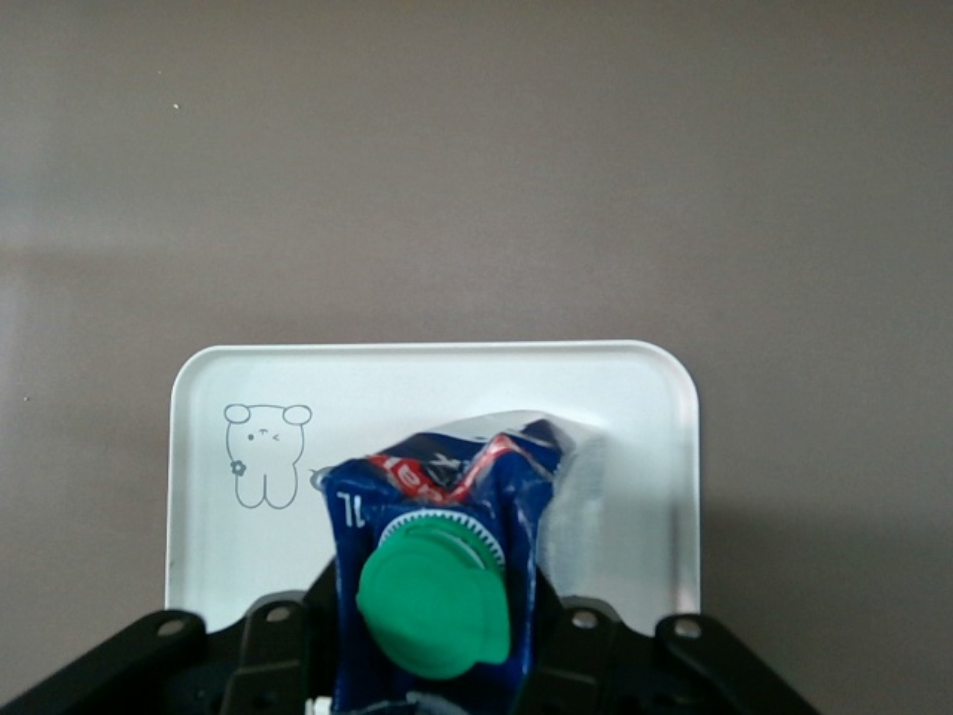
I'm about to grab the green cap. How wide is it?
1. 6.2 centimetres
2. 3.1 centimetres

2

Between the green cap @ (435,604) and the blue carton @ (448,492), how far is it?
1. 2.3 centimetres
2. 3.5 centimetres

1

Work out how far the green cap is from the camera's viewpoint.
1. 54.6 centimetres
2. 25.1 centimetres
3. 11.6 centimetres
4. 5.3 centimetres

3

